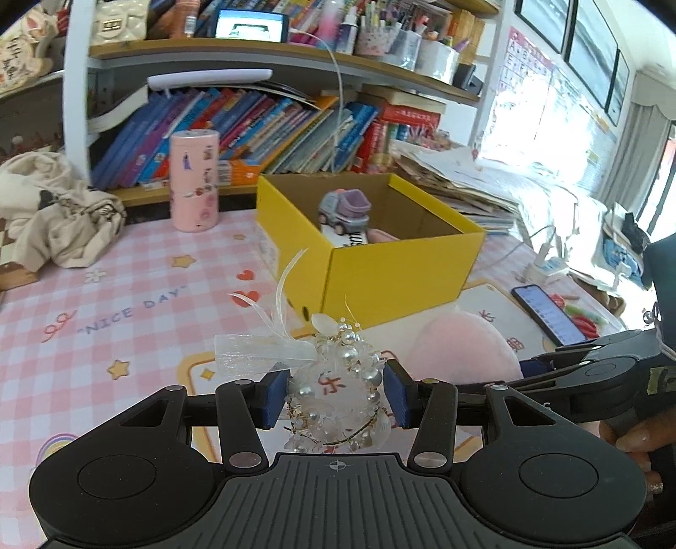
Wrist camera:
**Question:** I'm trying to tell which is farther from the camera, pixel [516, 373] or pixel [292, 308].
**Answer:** pixel [292, 308]

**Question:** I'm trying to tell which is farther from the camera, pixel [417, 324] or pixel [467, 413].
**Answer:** pixel [417, 324]

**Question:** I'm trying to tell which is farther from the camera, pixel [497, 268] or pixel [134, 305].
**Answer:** pixel [497, 268]

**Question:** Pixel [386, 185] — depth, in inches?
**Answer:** approx. 20.9 in

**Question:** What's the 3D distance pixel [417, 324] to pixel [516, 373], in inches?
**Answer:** approx. 8.2 in

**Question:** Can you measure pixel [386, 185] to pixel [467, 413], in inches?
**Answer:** approx. 19.6 in

